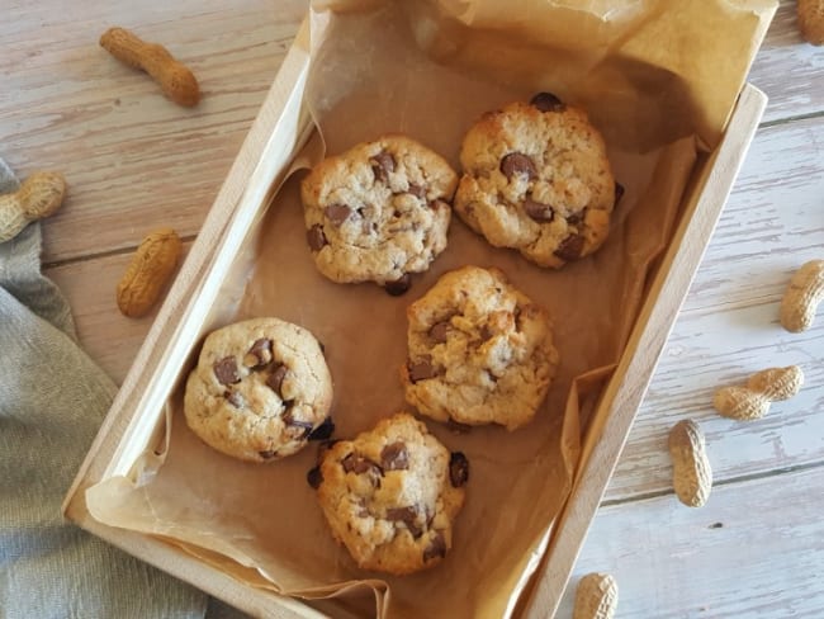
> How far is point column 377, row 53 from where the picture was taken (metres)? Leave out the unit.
0.468
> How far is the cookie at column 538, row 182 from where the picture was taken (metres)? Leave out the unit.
0.463
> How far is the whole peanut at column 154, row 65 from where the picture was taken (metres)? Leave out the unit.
0.472
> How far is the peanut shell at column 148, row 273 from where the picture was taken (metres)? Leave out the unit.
0.465
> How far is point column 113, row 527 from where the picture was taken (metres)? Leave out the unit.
0.412
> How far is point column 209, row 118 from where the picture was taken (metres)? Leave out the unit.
0.483
